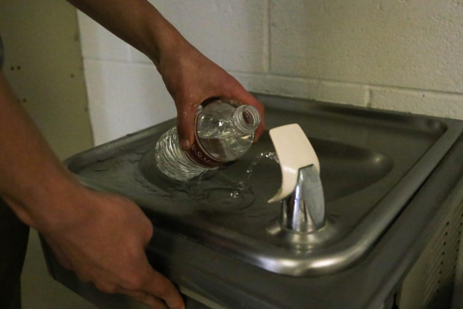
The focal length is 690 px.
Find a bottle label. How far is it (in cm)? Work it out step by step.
Location: (201, 153)
Opposite edges: (194, 119), (210, 168)
Apparent span = √((210 - 194)² + (168 - 119)²) = 52 px
True span ≈ 5.8 cm
Distance = focal length × true span / apparent span = 690 × 5.8 / 52 = 77.0 cm
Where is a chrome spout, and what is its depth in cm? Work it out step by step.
Location: (304, 203)
Opposite edges: (298, 232), (313, 165)
Apparent span = √((313 - 298)² + (232 - 165)²) = 69 px
True span ≈ 6.5 cm
Distance = focal length × true span / apparent span = 690 × 6.5 / 69 = 65.0 cm
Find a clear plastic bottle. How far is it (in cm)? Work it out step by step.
Location: (209, 140)
Opposite edges: (159, 169), (257, 111)
Apparent span = √((257 - 159)² + (169 - 111)²) = 114 px
True span ≈ 13.7 cm
Distance = focal length × true span / apparent span = 690 × 13.7 / 114 = 82.9 cm
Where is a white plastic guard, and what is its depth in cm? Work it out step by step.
Location: (291, 156)
Opposite edges: (286, 196), (294, 123)
Apparent span = √((294 - 286)² + (196 - 123)²) = 73 px
True span ≈ 6.8 cm
Distance = focal length × true span / apparent span = 690 × 6.8 / 73 = 64.3 cm
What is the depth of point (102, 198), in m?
0.645
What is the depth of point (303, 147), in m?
0.648
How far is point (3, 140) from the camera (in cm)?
60.6
